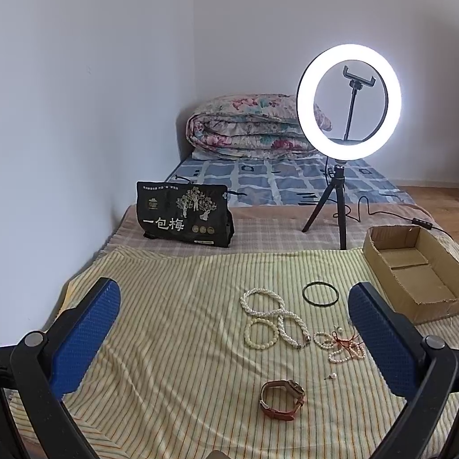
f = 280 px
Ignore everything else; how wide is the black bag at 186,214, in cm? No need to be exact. 15 centimetres.
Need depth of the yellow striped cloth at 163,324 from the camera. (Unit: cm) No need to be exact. 42 centimetres.
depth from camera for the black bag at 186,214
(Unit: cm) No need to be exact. 64 centimetres.
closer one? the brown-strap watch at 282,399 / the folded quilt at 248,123 The brown-strap watch.
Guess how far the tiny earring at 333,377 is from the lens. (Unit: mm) 314 millimetres.
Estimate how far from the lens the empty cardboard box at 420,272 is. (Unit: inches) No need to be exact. 19 inches.
